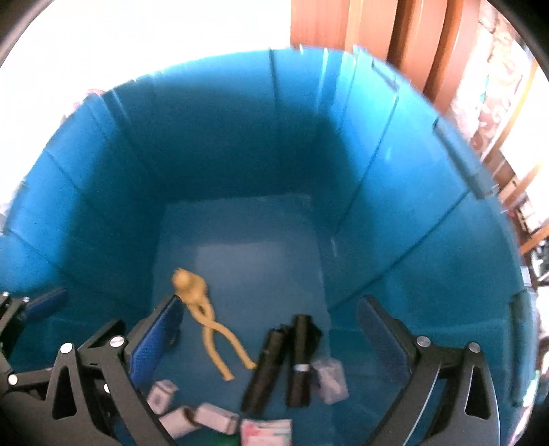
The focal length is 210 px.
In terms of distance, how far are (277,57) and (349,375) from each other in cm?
41.9

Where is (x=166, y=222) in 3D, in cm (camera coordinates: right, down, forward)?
(-22.0, -2.5, 40.7)

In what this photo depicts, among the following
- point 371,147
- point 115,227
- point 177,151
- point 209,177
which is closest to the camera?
point 371,147

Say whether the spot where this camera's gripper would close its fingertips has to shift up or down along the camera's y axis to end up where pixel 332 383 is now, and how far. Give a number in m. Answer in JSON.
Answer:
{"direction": "down", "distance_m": 0.149}

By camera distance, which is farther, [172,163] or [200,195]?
[200,195]

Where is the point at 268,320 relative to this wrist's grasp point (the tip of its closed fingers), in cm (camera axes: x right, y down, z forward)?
(-0.6, 10.3, 19.5)

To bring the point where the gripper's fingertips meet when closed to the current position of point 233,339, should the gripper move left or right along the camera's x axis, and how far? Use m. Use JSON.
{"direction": "left", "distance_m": 0.060}

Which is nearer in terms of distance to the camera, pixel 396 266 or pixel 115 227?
pixel 396 266

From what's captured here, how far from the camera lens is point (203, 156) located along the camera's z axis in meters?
0.33

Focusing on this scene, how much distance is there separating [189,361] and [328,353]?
0.753 ft

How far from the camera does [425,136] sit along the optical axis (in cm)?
10.7

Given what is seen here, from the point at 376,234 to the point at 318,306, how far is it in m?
0.19

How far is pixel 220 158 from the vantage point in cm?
33.7

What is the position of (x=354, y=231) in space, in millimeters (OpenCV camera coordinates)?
(99, -3, 238)

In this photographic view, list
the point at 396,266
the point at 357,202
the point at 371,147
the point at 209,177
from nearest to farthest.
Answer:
the point at 396,266
the point at 371,147
the point at 357,202
the point at 209,177

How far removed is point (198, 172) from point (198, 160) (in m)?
0.03

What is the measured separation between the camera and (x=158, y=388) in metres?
0.24

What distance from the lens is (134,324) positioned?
274mm

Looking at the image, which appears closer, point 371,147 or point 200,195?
point 371,147

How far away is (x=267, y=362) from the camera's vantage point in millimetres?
272

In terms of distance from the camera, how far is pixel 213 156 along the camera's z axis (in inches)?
13.07

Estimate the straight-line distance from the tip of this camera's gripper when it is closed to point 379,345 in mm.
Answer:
72

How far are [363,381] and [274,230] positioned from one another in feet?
0.97

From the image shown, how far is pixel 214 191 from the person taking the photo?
407mm

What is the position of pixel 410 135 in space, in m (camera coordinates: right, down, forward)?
(0.107, -0.076, 0.124)

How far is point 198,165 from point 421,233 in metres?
0.34

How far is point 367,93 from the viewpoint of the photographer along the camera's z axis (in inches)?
6.66
